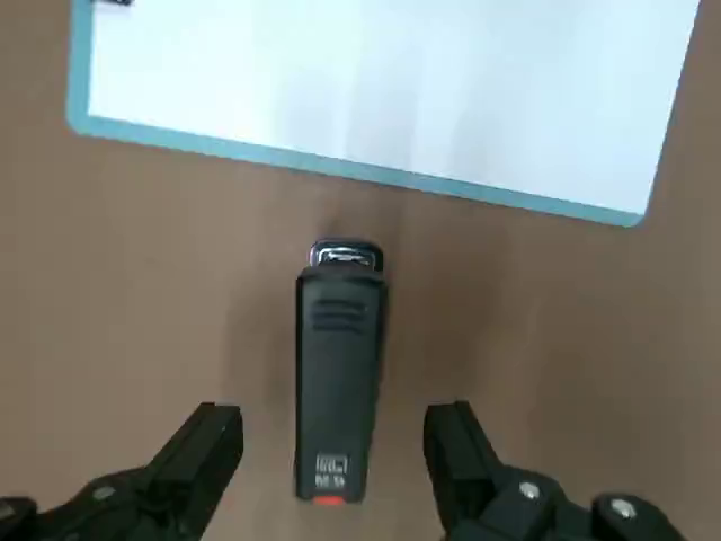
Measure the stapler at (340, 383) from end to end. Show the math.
True size ≈ 12.7 cm
Opposite edges: (338, 503), (343, 239)
Size in the image = √((343 − 338)² + (503 − 239)²) = 264 px
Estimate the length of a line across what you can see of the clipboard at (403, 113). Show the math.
True size ≈ 31.4 cm
Opposite edges: (65, 113), (671, 113)
Size in the image = 671 − 65 = 606 px
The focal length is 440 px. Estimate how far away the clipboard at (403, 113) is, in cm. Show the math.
Distance from the camera = focal length × true size / size in the image = 440 × 31.4 / 606 = 22.8 cm
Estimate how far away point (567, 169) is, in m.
0.23
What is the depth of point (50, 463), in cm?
24.7
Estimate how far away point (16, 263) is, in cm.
23.0
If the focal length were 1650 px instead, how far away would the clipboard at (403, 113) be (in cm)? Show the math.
Distance from the camera = focal length × true size / size in the image = 1650 × 31.4 / 606 = 85.5 cm
